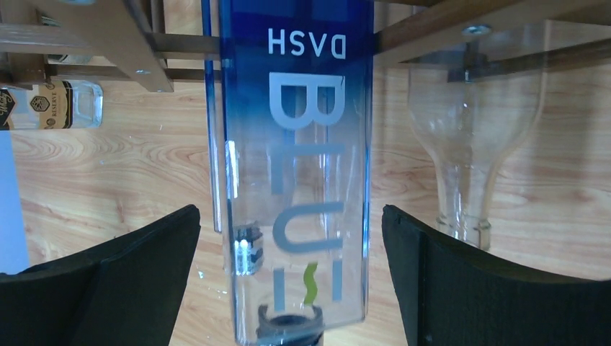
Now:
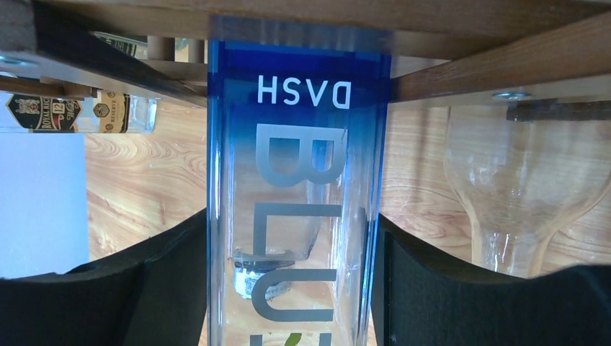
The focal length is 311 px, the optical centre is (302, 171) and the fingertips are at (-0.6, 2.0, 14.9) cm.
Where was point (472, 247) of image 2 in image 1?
[437, 192]
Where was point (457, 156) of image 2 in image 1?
[418, 113]
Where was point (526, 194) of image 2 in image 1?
[474, 139]
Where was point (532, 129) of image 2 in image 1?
[475, 89]
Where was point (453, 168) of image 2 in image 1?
[417, 123]
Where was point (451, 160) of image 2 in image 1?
[413, 118]
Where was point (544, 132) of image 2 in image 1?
[484, 93]
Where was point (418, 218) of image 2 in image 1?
[382, 178]
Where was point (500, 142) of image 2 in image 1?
[451, 99]
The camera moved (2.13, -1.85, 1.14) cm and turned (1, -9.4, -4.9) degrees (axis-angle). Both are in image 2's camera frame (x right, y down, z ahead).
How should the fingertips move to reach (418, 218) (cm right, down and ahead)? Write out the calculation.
Same point in image 1: (382, 178)
Lens distortion: small
With the camera's turn undone = (382, 178) rotated by (-1, 9.4, 4.9) degrees = (438, 193)
Parallax in y = 193 - 218 = -25 px
Pixels from centre = 193 - 171 = 22 px
Depth = (focal length * move down - pixels from centre * move ahead) / parallax = (311 * (-1.85) - 22 * 1.14) / (-25) = (-575.35 - 25.08) / (-25) = -600.43 / (-25) = 24.0 cm
Right of the camera = (x - centre x) * depth / focal length = (418 - 302) * 24.0 / 311 = 9.0 cm
Down from the camera = (y - centre y) * depth / focal length = (218 - 171) * 24.0 / 311 = 3.6 cm
Offset = (right, down, depth) - fingertips = (9.0, 3.6, 24.0) - (-0.6, 2.0, 14.9) = (9.6, 1.6, 9.1) cm
If I closed now, would that point be between the fingertips? no
